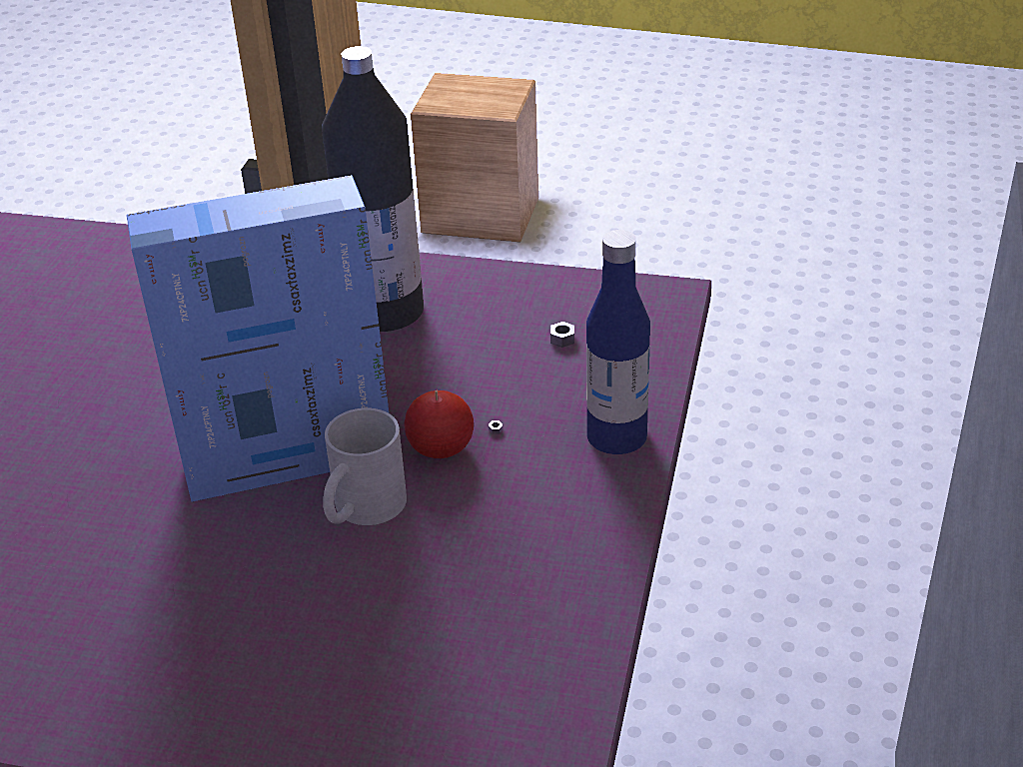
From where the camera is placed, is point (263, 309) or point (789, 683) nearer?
point (263, 309)

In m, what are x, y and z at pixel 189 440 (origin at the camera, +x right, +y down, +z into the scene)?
(-0.299, 0.053, 1.336)

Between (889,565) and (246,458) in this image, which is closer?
(246,458)

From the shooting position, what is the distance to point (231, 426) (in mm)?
1340

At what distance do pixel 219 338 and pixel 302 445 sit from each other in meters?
0.15

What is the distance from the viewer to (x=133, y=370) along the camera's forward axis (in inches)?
61.01

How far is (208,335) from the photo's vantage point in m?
1.27

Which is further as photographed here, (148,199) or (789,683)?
(148,199)

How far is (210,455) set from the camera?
4.440 ft

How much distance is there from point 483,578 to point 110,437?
436 millimetres

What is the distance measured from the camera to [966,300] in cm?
295.6

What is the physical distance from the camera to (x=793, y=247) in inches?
123.40

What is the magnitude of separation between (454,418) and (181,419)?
25.5 centimetres

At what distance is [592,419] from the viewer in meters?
1.40

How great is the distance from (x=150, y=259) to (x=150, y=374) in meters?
0.35

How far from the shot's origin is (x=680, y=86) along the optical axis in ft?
12.30

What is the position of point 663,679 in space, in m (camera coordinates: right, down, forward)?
(0.233, 0.454, 2.205)
